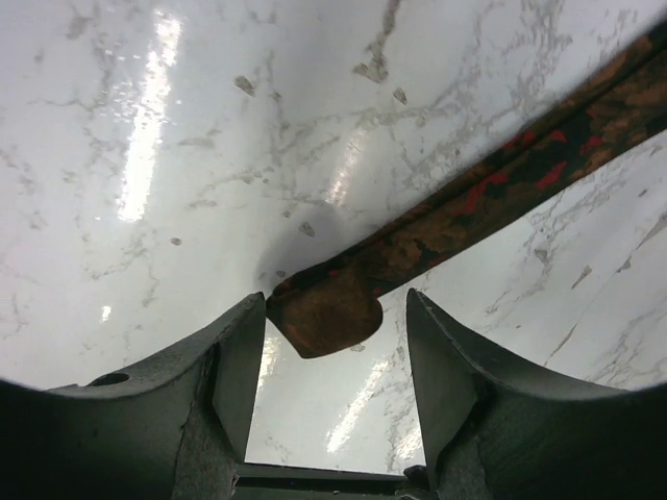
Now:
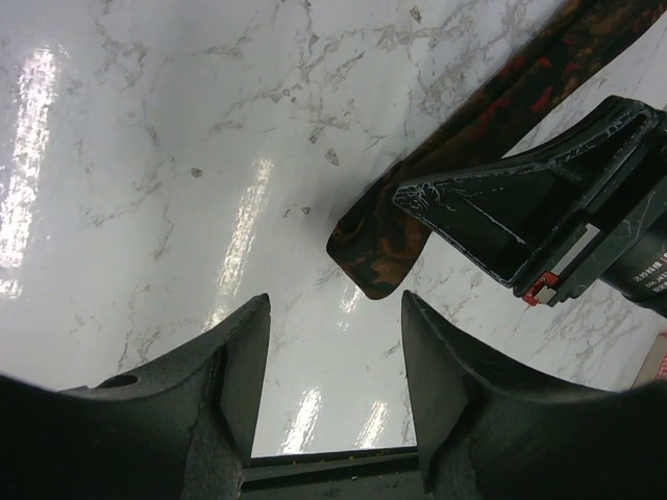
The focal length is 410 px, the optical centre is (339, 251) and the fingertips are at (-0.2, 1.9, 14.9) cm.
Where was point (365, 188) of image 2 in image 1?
[337, 254]
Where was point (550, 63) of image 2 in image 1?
[565, 137]
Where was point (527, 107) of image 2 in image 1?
[529, 184]
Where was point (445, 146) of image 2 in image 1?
[427, 218]
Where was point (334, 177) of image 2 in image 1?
[308, 246]
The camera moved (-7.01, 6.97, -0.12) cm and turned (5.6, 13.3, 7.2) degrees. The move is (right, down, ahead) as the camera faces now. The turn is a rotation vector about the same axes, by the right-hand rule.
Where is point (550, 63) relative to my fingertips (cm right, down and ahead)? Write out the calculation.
In image 1: (565, 137)
Lens distortion: small
Without the rotation = (565, 137) rotated by (-5.6, -13.3, -7.2) degrees = (438, 168)
Disparity in x = 438 − 550 = -112 px
Pixels from centre = 438 − 339 = 99 px
Depth = (focal length × move right − pixels from centre × move ahead) / disparity = (410 × (-7.01) − 99 × (-0.12)) / (-112) = (-2874.1 − (-11.88)) / (-112) = -2862.22 / (-112) = 25.6 cm
Right of the camera ≈ 13.4 cm
Down from the camera ≈ -11.9 cm
From the fingertips = (right, down, depth) − fingertips = (13.4, -11.9, 25.6) − (-0.2, 1.9, 14.9) = (13.6, -13.8, 10.7) cm
Between the fingers? no
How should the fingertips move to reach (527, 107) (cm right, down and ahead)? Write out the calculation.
In image 1: (529, 184)
Lens distortion: small
Without the rotation = (529, 184) rotated by (-5.6, -13.3, -7.2) degrees = (415, 212)
Disparity in x = 415 − 527 = -112 px
Pixels from centre = 415 − 339 = 76 px
Depth = (focal length × move right − pixels from centre × move ahead) / disparity = (410 × (-7.01) − 76 × (-0.12)) / (-112) = (-2874.1 − (-9.12)) / (-112) = -2864.98 / (-112) = 25.6 cm
Right of the camera ≈ 11.8 cm
Down from the camera ≈ -9.1 cm
From the fingertips = (right, down, depth) − fingertips = (11.8, -9.1, 25.6) − (-0.2, 1.9, 14.9) = (12.0, -11.0, 10.7) cm
Between the fingers? no
